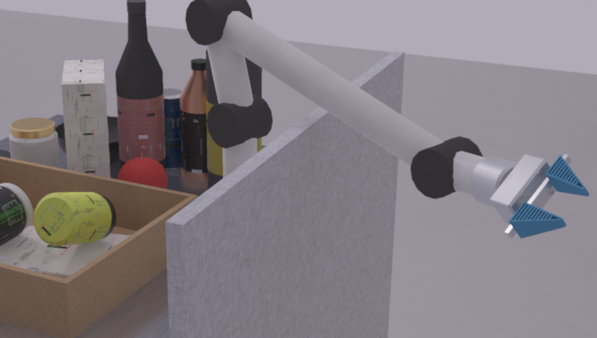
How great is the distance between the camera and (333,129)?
1.335 metres

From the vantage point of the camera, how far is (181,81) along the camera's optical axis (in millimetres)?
5369

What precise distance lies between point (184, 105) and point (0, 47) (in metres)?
4.821

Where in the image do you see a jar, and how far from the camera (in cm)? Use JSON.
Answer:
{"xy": [74, 218], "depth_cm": 124.2}

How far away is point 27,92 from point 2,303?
4139mm

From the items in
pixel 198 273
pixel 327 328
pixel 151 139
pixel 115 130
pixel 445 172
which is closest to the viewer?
pixel 198 273

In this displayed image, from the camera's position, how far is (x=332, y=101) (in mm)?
1211

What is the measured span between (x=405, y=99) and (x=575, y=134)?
93.4 centimetres

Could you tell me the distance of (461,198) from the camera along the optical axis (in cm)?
381.0

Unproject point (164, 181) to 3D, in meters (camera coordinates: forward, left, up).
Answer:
(1.492, 0.210, -0.019)

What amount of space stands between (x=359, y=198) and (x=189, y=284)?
0.578m

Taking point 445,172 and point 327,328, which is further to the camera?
point 327,328

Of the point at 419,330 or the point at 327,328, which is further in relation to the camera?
the point at 419,330

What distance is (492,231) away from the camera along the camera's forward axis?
3520mm

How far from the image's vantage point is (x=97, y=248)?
132.6cm

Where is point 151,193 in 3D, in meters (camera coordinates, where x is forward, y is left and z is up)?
(1.373, 0.211, -0.036)

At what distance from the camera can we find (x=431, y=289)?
3.080 m

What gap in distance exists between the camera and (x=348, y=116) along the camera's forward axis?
1.205 metres
